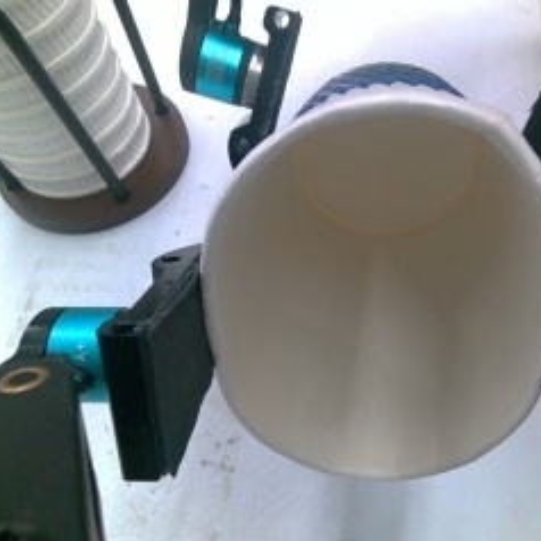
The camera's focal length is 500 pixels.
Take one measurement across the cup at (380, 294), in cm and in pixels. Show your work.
Real size ≈ 7.0 cm
Edge pixels: (298, 460), (475, 105)
Size in the image = sqrt((475 - 298)^2 + (460 - 105)^2) = 397 px
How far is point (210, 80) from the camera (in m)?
0.11
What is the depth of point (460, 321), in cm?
11.6
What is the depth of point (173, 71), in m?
0.33
